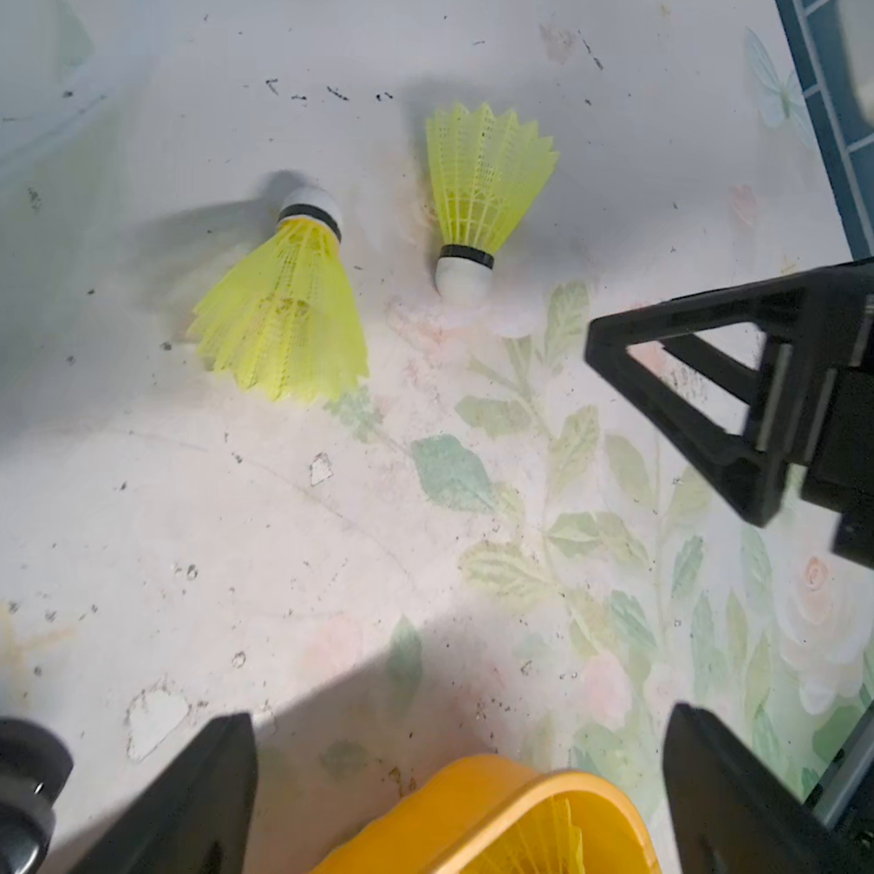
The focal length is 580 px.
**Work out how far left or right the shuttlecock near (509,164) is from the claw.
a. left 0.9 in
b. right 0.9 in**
b.

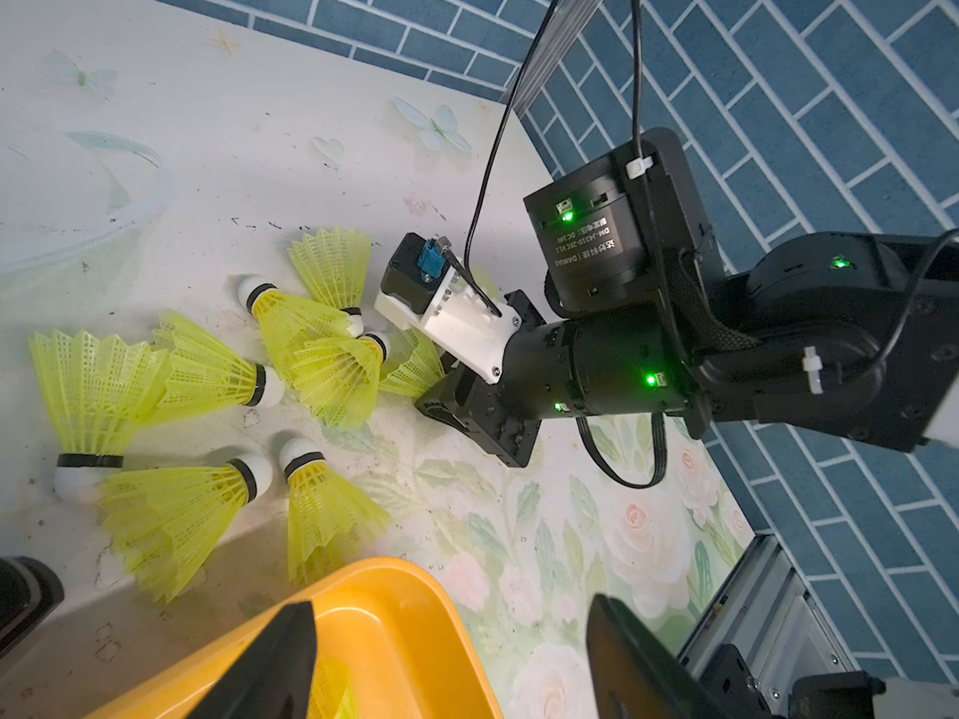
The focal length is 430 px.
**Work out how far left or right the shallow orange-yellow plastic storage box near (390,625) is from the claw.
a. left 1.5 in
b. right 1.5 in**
a.

